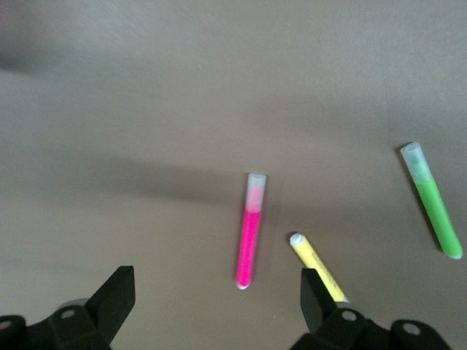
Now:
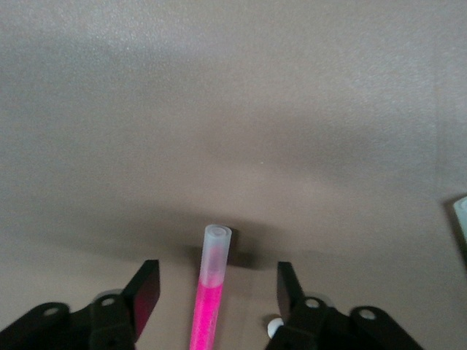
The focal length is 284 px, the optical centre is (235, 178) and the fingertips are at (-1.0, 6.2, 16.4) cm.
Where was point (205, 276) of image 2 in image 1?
[250, 205]
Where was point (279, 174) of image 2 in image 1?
[293, 138]
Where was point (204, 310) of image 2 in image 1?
[249, 228]
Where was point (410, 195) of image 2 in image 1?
[374, 145]
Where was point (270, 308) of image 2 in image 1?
[291, 228]
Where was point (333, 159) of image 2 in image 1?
[326, 126]
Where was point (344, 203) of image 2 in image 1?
[334, 153]
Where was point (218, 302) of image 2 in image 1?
[258, 222]
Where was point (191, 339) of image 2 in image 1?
[240, 249]
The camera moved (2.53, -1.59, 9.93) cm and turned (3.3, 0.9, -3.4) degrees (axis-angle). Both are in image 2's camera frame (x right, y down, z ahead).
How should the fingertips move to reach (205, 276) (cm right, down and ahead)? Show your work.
In image 1: (250, 205)
Lens distortion: small
With the camera's turn undone = (250, 205) rotated by (-3.3, -0.9, 3.4) degrees = (243, 222)
Shift in y = 222 - 276 = -54 px
Pixels from centre = 222 - 178 = 44 px
Depth = (focal length * move down - pixels from centre * move ahead) / shift = (284 * (-1.59) - 44 * 9.93) / (-54) = (-451.56 - 436.92) / (-54) = -888.48 / (-54) = 16.5 cm
Right of the camera = (x - centre x) * depth / focal length = (205 - 235) * 16.5 / 284 = -1.7 cm
Down from the camera = (y - centre y) * depth / focal length = (276 - 178) * 16.5 / 284 = 5.7 cm
From the fingertips = (right, down, depth) - fingertips = (-1.7, 5.7, 16.5) - (-1.0, 6.2, 16.4) = (-0.7, -0.5, 0.1) cm
Would closing now pinch that exact spot? yes
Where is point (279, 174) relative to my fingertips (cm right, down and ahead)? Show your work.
In image 1: (293, 138)
Lens distortion: small
With the camera's turn undone = (293, 138) rotated by (-3.3, -0.9, 3.4) degrees = (290, 158)
Shift in y = 158 - 174 = -16 px
Pixels from centre = 158 - 178 = -20 px
Depth = (focal length * move down - pixels from centre * move ahead) / shift = (284 * (-1.59) - (-20) * 9.93) / (-16) = (-451.56 - (-198.6)) / (-16) = -252.96 / (-16) = 15.8 cm
Right of the camera = (x - centre x) * depth / focal length = (279 - 235) * 15.8 / 284 = 2.4 cm
Down from the camera = (y - centre y) * depth / focal length = (174 - 178) * 15.8 / 284 = -0.2 cm
From the fingertips = (right, down, depth) - fingertips = (2.4, -0.2, 15.8) - (-1.0, 6.2, 16.4) = (3.4, -6.4, -0.6) cm
Would closing now pinch that exact spot? no
